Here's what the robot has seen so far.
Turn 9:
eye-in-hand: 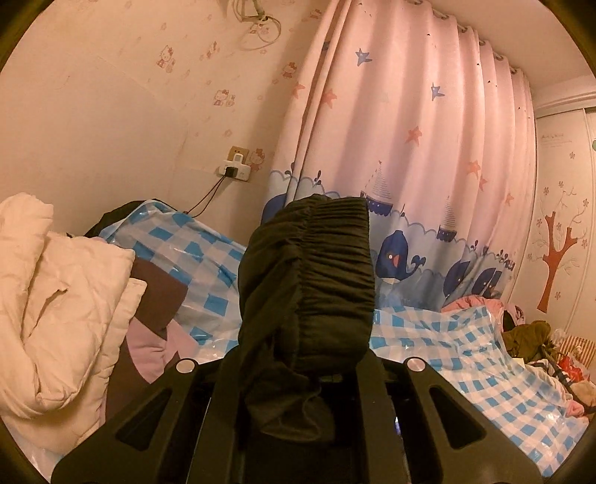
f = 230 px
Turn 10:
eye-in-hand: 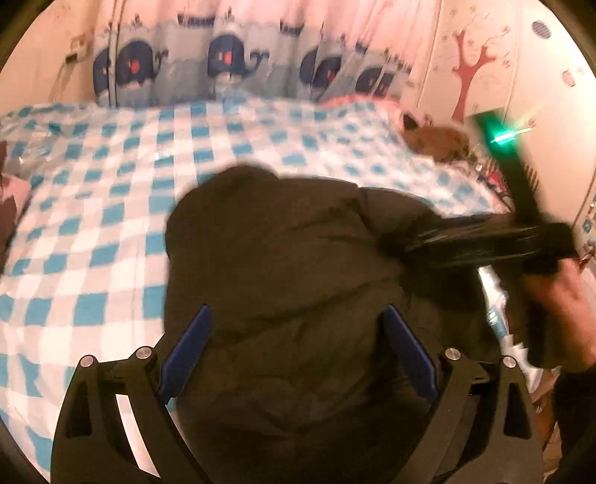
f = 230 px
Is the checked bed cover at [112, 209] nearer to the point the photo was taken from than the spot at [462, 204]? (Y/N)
Y
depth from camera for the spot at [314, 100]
99.4 centimetres
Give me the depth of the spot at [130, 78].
56.8 centimetres
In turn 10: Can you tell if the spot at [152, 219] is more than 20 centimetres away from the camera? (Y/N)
Y
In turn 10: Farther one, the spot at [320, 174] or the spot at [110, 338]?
the spot at [320, 174]
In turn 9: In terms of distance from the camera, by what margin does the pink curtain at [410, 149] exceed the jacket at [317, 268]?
79.3 centimetres
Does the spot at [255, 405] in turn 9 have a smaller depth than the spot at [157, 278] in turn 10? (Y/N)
Y
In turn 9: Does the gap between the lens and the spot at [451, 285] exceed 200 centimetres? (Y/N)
N
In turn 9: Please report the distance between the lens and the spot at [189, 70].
68.9 centimetres
